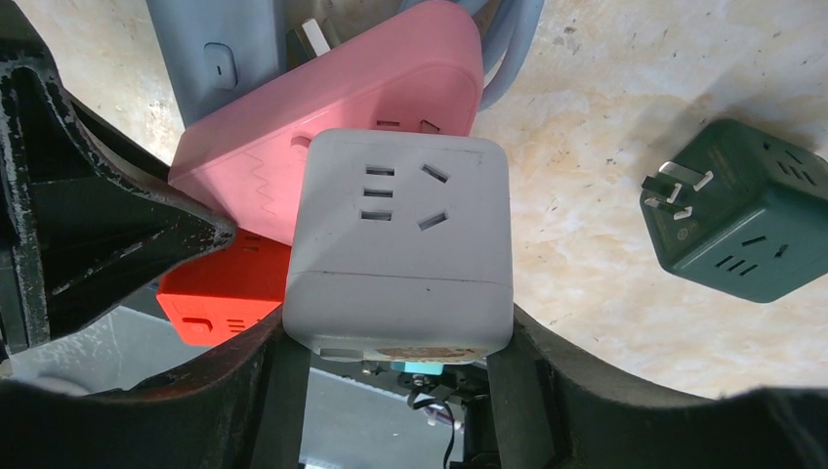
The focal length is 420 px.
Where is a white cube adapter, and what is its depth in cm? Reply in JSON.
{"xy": [397, 295], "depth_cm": 10.7}
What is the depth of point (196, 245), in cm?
17.6
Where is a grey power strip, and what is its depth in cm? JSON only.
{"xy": [220, 34], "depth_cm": 15.8}
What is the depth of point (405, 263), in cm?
10.9
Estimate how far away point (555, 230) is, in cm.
25.7
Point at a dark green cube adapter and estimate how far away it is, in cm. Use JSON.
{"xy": [734, 199], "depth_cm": 16.6}
